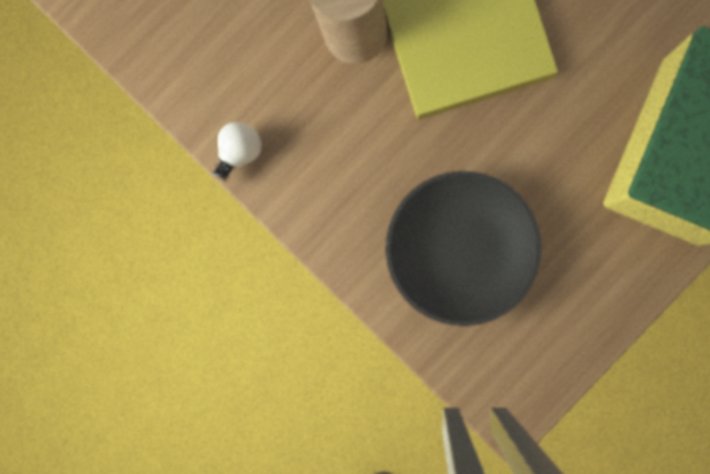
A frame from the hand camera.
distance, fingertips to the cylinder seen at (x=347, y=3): 0.24 m
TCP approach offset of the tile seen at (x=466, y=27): 0.11 m
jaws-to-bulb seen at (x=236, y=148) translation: Left: 0.13 m, up: 0.14 m and forward: 0.10 m
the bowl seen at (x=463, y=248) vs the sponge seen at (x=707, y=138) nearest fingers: The bowl
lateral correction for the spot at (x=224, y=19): Left: 0.16 m
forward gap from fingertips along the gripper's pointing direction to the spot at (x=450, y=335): 0.12 m
